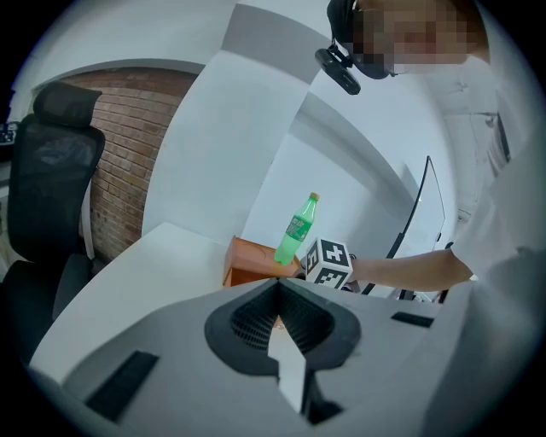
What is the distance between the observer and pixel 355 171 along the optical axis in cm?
71.7

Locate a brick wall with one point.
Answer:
(128, 145)

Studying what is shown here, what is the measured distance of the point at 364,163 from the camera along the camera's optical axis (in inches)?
28.07

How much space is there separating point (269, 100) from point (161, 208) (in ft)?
1.839

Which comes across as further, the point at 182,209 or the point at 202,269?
the point at 182,209

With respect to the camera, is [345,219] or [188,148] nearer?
[188,148]

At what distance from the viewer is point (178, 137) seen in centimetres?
34.5

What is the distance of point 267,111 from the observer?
0.379 m

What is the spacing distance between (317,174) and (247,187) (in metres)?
0.428

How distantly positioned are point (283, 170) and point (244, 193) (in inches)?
11.30

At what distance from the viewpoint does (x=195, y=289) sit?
0.239 m

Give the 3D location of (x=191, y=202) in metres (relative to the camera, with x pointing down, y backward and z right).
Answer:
(-0.049, -0.414, -0.297)

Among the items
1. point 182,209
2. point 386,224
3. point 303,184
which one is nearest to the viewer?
point 182,209

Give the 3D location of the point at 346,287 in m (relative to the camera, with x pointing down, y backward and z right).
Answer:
(0.166, -0.255, 0.168)

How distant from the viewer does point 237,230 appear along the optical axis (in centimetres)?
47.4

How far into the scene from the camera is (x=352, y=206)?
78.6cm

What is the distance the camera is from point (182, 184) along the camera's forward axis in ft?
1.286

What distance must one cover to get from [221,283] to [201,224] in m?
0.244
